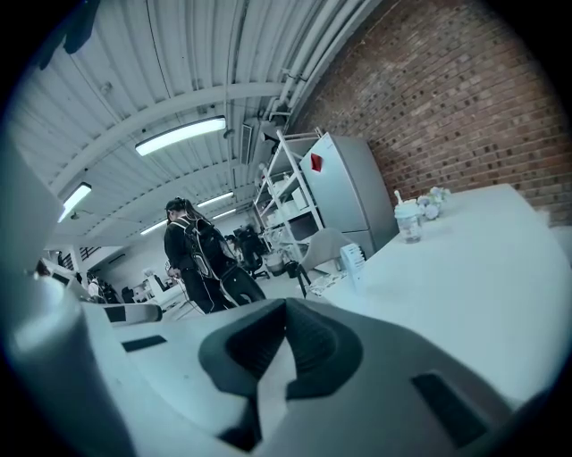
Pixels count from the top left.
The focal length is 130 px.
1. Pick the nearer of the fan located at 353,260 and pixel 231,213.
That would be the fan located at 353,260.
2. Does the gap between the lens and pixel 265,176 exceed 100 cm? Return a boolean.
true
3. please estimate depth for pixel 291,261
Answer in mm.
It's roughly 2498 mm from the lens.
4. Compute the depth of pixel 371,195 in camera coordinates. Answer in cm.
Estimated at 104 cm.
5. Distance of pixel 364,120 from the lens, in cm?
It's roughly 108 cm from the lens.
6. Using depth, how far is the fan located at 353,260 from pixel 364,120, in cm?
160 cm or so.
